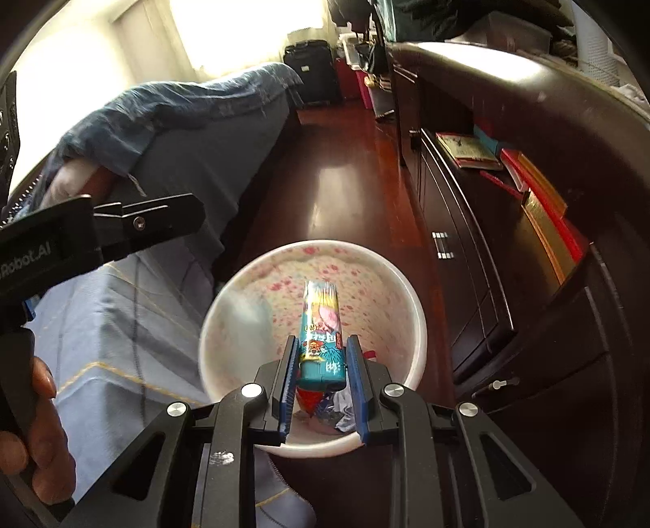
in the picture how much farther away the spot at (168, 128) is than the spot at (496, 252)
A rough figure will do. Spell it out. eight inches
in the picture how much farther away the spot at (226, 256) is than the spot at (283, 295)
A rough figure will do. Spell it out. twenty-two inches
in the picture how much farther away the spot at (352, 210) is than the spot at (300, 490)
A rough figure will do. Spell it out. twenty-two inches
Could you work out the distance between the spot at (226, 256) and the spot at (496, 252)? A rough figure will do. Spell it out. thirty-three inches
